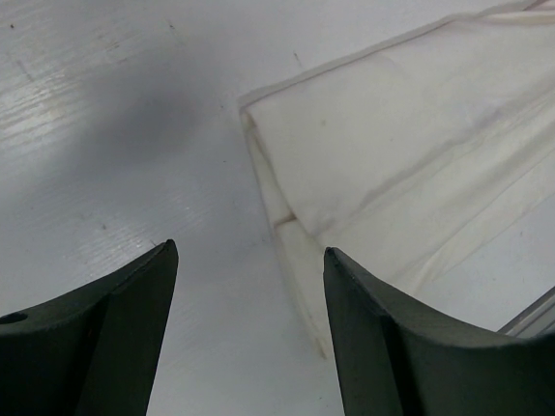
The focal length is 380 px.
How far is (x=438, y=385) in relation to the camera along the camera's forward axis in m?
0.06

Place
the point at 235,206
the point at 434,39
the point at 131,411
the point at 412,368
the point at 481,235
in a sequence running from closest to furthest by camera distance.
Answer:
the point at 412,368 → the point at 131,411 → the point at 235,206 → the point at 434,39 → the point at 481,235

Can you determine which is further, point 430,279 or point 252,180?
point 430,279

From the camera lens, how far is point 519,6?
0.34 metres

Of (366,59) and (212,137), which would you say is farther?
(366,59)

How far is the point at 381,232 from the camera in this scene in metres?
0.34

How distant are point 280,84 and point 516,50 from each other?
0.23 metres

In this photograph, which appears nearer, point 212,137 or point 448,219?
point 212,137

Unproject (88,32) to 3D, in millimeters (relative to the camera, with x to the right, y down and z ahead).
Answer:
(-109, -101, 212)

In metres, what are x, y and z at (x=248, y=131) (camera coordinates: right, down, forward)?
(-0.021, -0.054, 0.266)

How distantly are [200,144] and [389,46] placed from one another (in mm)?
166

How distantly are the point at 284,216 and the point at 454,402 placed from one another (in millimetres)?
243

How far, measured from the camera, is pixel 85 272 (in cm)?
24.7

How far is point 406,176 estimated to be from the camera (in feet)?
1.07

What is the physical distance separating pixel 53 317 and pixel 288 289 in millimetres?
254

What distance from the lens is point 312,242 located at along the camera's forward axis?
0.31m

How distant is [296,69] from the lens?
0.27m

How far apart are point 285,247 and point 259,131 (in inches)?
3.74

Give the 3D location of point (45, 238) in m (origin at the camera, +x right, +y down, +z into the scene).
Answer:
(-0.146, 0.019, 0.231)

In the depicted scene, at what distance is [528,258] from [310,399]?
0.30m

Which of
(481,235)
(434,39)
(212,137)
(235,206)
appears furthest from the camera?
(481,235)

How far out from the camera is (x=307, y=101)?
0.914ft

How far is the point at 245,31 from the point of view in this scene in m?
0.25
